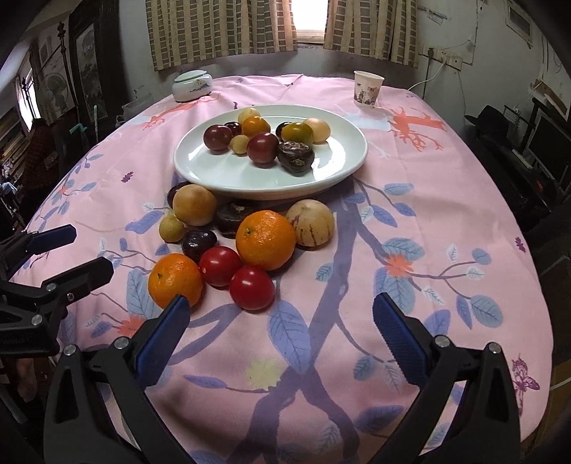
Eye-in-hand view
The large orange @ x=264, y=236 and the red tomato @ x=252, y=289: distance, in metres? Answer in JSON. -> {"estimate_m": 0.038}
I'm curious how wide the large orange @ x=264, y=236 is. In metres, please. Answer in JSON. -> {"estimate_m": 0.044}
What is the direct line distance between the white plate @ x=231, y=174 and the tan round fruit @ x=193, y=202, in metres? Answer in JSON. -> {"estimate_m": 0.084}
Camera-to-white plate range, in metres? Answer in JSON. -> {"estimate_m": 0.254}
